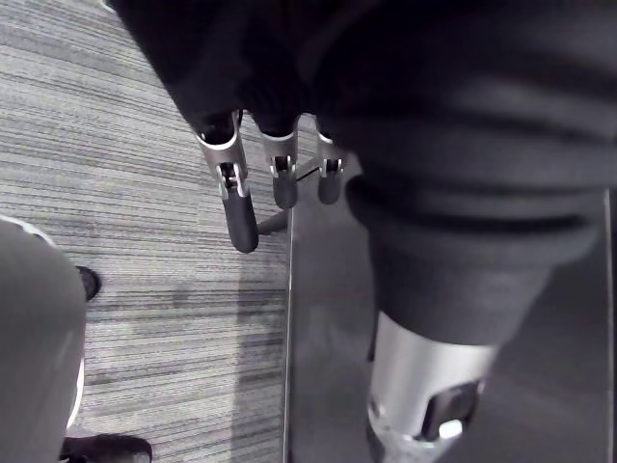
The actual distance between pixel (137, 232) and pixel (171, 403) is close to 311 mm.
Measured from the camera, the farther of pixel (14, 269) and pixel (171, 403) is pixel (171, 403).
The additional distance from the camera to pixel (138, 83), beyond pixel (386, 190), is 454 mm.
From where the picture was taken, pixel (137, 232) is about 513 mm away.
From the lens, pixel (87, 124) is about 483 mm away.
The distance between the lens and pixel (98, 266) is 487 mm.
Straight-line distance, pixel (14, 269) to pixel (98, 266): 386 mm.
